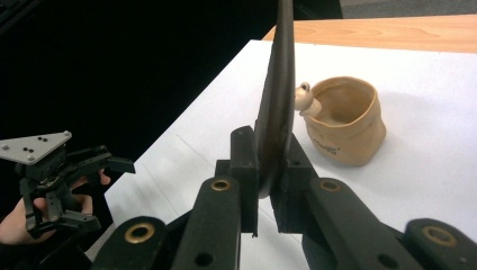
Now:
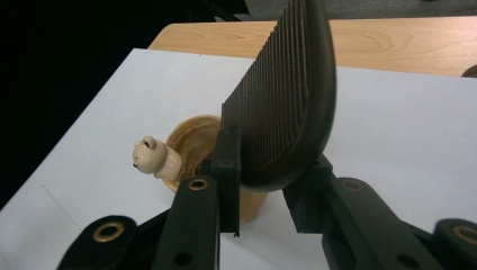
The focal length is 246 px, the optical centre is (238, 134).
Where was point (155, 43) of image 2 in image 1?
[269, 36]
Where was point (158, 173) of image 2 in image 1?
[303, 111]
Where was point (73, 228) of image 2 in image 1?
[205, 164]
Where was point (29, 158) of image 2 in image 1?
[147, 125]
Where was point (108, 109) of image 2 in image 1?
[230, 84]
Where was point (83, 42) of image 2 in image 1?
[197, 37]
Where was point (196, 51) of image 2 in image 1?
[307, 43]
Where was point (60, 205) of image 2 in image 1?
[193, 148]
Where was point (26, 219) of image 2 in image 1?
[167, 156]
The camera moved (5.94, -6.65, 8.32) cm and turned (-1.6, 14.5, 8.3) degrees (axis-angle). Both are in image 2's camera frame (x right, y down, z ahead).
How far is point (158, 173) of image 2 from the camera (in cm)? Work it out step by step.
Same point in image 1: (303, 111)
Lens distortion: small
Without the rotation = (303, 111) rotated by (1.6, -14.5, -8.3) degrees = (235, 100)
Disparity in x = 235 - 158 = 77 px
Pixels from centre = 235 - 238 = -3 px
Depth = (focal length · move right - pixels from centre · move ahead) / disparity = (246 · 5.94 - (-3) · 8.32) / 77 = (1461.24 - (-24.96)) / 77 = 1486.2 / 77 = 19.3 cm
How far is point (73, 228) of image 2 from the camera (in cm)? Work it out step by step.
Same point in image 1: (205, 164)
Lens distortion: small
Without the rotation = (205, 164) rotated by (1.6, -14.5, -8.3) degrees = (143, 168)
Disparity in x = 143 - 73 = 70 px
Pixels from centre = 143 - 238 = -95 px
Depth = (focal length · move right - pixels from centre · move ahead) / disparity = (246 · 5.94 - (-95) · 8.32) / 70 = (1461.24 - (-790.4)) / 70 = 2251.64 / 70 = 32.2 cm
